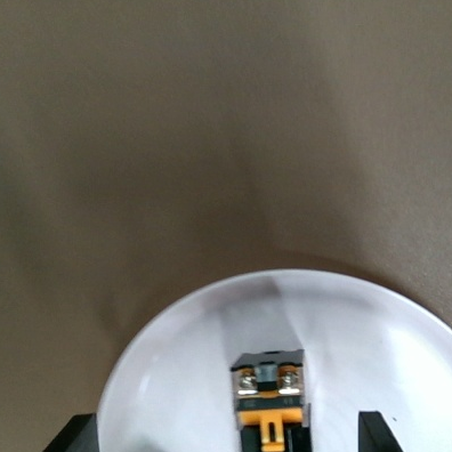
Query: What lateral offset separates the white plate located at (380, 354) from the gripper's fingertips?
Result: Right by 6.5 centimetres
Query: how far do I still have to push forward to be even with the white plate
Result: 2.9 centimetres
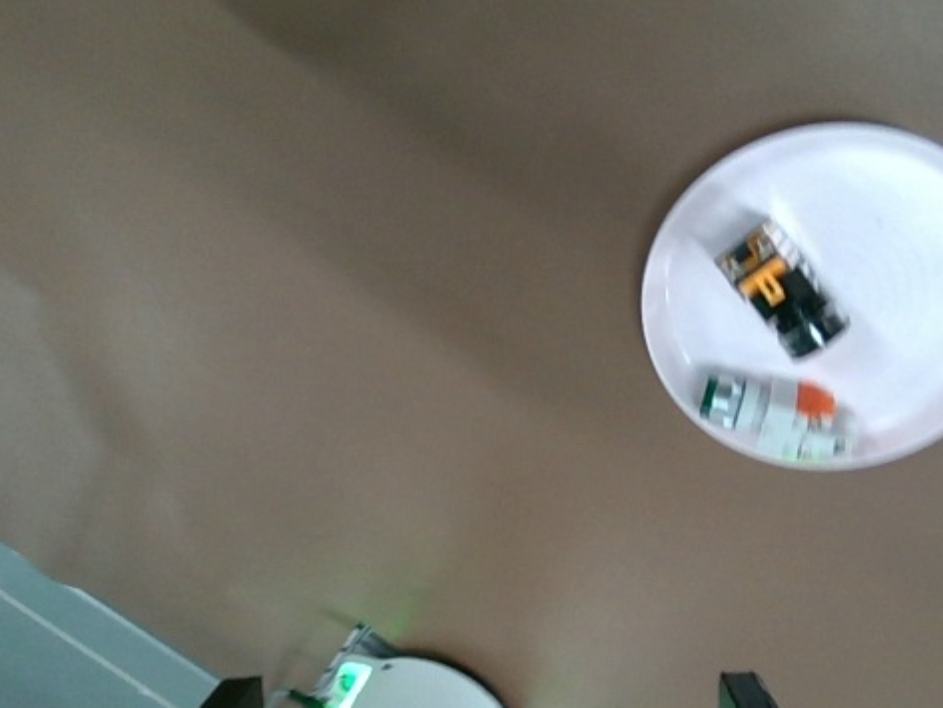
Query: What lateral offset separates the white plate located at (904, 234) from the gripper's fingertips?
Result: Right by 18.7 centimetres
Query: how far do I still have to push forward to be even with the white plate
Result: 22.1 centimetres
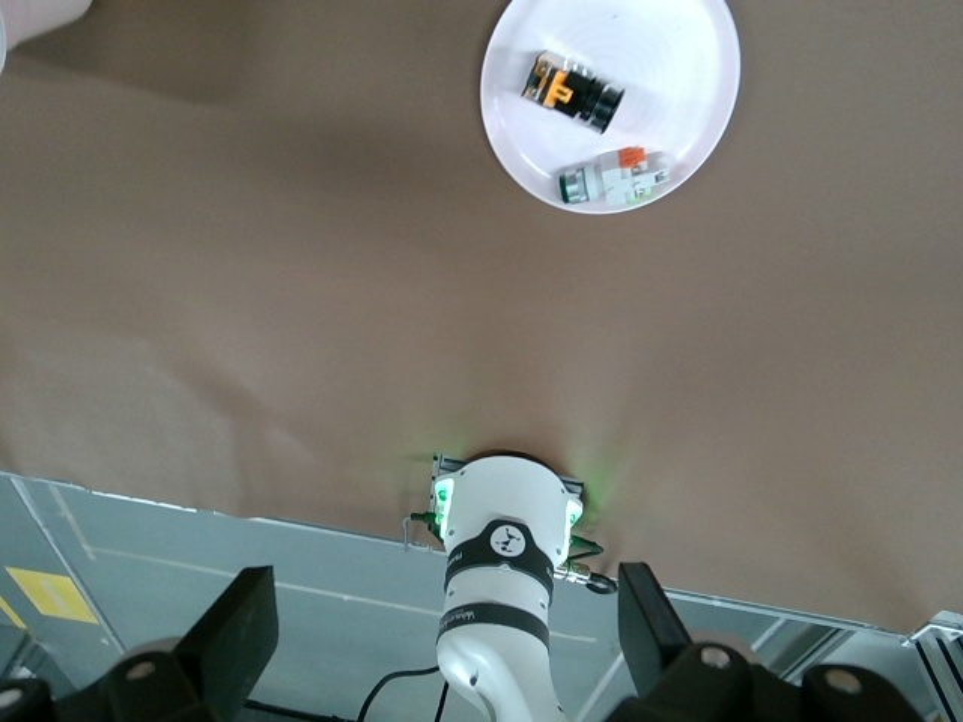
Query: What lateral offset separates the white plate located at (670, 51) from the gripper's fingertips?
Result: Right by 14.5 centimetres
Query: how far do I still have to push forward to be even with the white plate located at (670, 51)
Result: 27.6 centimetres
